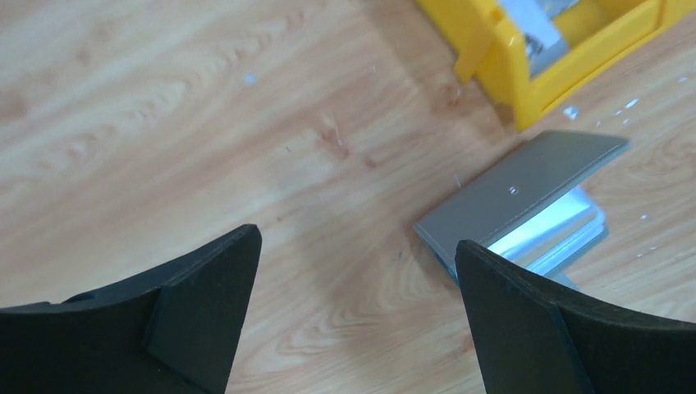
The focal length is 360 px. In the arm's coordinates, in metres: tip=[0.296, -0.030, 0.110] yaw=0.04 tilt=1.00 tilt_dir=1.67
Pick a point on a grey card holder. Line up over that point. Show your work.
Grey card holder: at (523, 209)
Going straight down, the gripper lands at: (367, 245)
Offset right in the picture ≈ 0.085 m
Offset up in the picture ≈ 0.020 m
Picture right, in the arm's axes = (cos(yaw), sin(yaw)) = (cos(0.04), sin(0.04)) = (0.999, 0.040)
Picture up, in the arm's axes = (-sin(yaw), cos(yaw)) = (-0.040, 0.999)
Move = offset right · picture right + offset up · picture up = 0.085 · (0.999, 0.040) + 0.020 · (-0.040, 0.999) = (0.084, 0.023) m
New position = tip + move = (0.296, -0.030) + (0.084, 0.023) = (0.380, -0.007) m
Distance to move = √(0.084² + 0.023²) = 0.087 m
Lined up before the move (within 0.02 m)? 0.087 ≥ 0.02, so no
